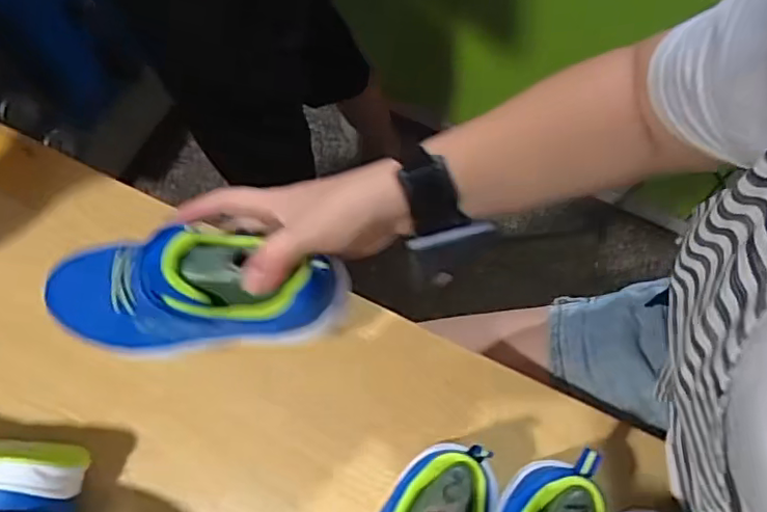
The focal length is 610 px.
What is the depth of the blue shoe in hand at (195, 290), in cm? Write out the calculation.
Endpoints: (45, 305), (344, 269)
Real size ≈ 22.0 cm
Apparent size = √((344 − 45)² + (305 − 269)²) = 301 px
Distance from the camera = focal length × real size ÷ apparent size = 610 × 22.0 ÷ 301 = 44.6 cm
